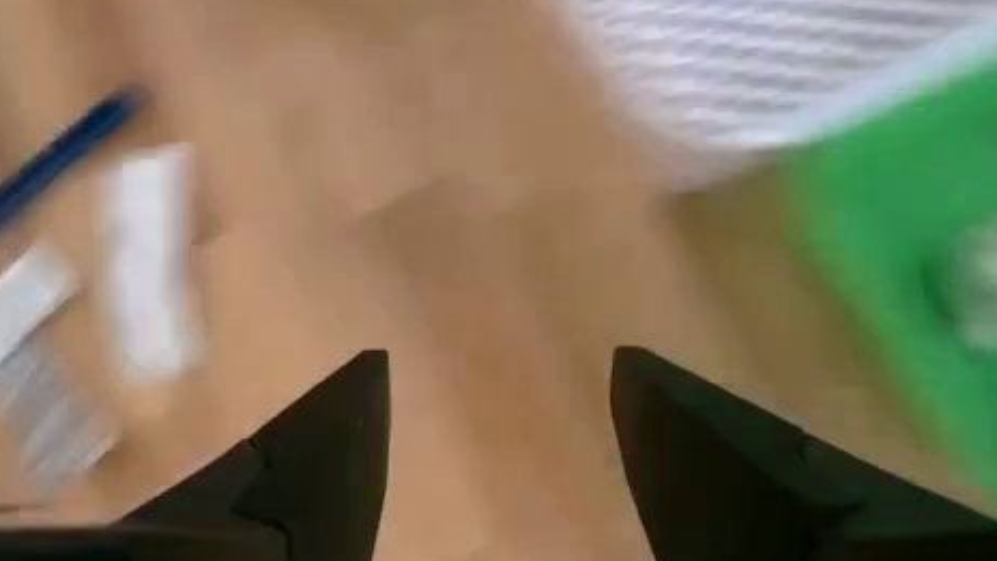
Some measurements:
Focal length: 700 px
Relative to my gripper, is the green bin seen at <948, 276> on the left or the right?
right

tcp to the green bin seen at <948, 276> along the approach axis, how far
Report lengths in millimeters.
97

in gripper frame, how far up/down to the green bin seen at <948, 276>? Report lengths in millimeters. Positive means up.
-24

